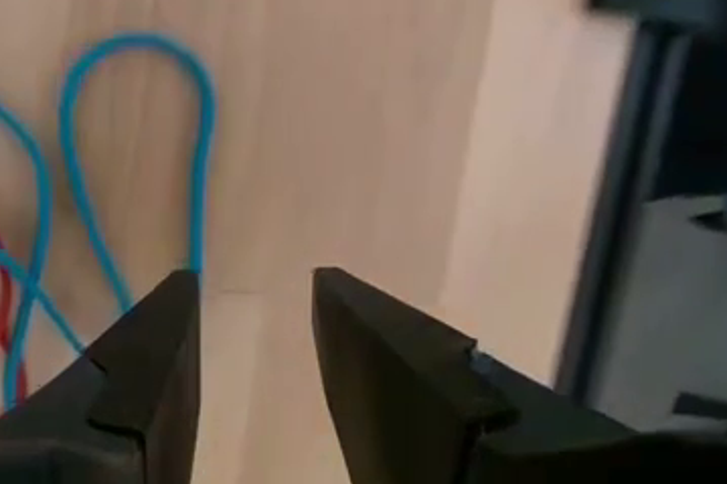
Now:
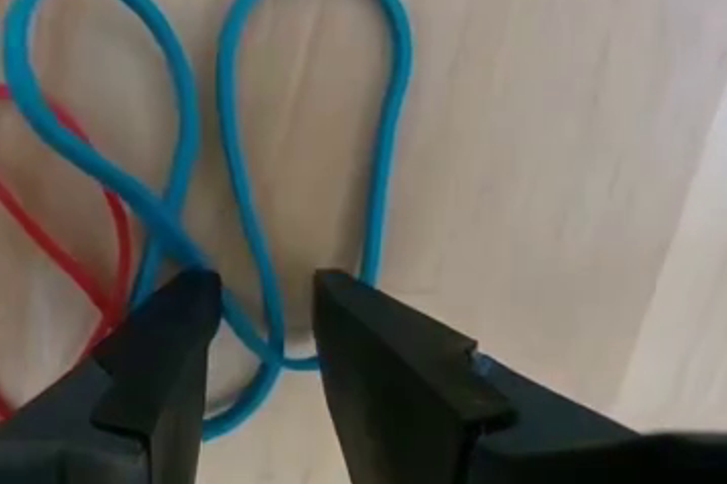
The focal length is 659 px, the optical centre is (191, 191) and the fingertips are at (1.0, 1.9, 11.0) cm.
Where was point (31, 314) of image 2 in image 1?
out of view
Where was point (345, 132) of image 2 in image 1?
[171, 171]
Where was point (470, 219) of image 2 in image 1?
[278, 234]
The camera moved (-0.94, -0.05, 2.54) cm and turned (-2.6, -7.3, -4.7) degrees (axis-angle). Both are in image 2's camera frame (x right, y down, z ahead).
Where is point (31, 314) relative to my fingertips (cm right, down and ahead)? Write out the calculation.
Same point in image 1: out of view, so can't triangulate
Depth by eye ≈ 9.8 cm
Right of the camera = (x − centre x) × depth ÷ focal length = (31 − 191) × 9.8 ÷ 659 = -2.4 cm
Down from the camera = (y − centre y) × depth ÷ focal length = (314 − 191) × 9.8 ÷ 659 = 1.8 cm
Offset = (right, down, depth) − fingertips = (-2.4, 1.8, 9.8) − (1.0, 1.9, 11.0) = (-3.4, -0.1, -1.2) cm
Between the fingers? maybe
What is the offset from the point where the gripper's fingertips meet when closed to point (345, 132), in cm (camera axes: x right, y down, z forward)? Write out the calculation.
Same point in image 1: (171, 171)
Lens distortion: small
Without the rotation = (171, 171) rotated by (2.6, 7.3, 4.7) degrees = (258, 143)
Parallax in x = 258 − 345 = -87 px
Pixels from centre = 258 − 191 = 67 px
Depth = (focal length × move right − pixels from centre × move ahead) ÷ parallax = (659 × (-0.94) − 67 × 2.54) ÷ (-87) = (-619.46 − 170.18) ÷ (-87) = -789.64 ÷ (-87) = 9.1 cm
Right of the camera = (x − centre x) × depth ÷ focal length = (345 − 191) × 9.1 ÷ 659 = 2.1 cm
Down from the camera = (y − centre y) × depth ÷ focal length = (132 − 191) × 9.1 ÷ 659 = -0.8 cm
Offset = (right, down, depth) − fingertips = (2.1, -0.8, 9.1) − (1.0, 1.9, 11.0) = (1.1, -2.7, -1.9) cm
Between the fingers? no
